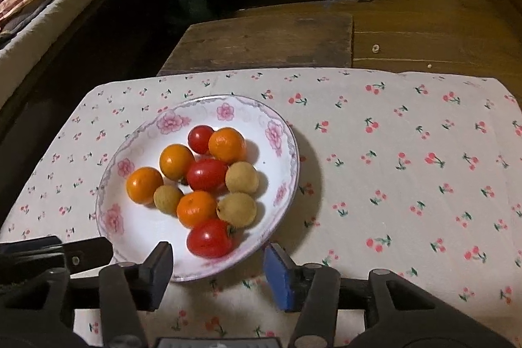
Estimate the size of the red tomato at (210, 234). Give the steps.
True span ≈ 2.8 cm
Endpoints: (210, 219), (210, 257)
Span in pixels = 257 - 219 = 38 px
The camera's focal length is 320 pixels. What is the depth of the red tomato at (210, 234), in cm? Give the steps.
Depth = focal length · true span / span in pixels = 320 · 2.8 / 38 = 23.6 cm
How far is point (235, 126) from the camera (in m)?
0.305
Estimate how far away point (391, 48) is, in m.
0.679
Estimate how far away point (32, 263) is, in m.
0.121
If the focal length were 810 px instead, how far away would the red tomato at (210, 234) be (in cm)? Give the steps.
Depth = focal length · true span / span in pixels = 810 · 2.8 / 38 = 59.7 cm
